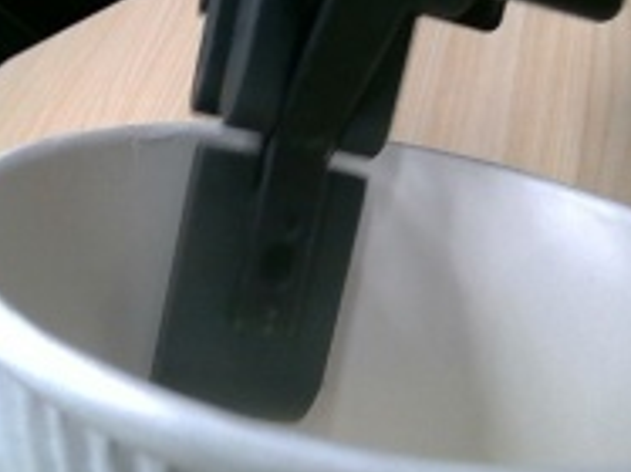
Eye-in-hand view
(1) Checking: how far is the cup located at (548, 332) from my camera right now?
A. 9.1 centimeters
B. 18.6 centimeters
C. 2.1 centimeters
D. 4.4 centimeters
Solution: A. 9.1 centimeters
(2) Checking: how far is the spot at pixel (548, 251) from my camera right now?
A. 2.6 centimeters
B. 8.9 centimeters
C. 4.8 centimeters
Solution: B. 8.9 centimeters
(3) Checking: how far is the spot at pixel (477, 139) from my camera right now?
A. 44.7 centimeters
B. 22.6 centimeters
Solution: B. 22.6 centimeters
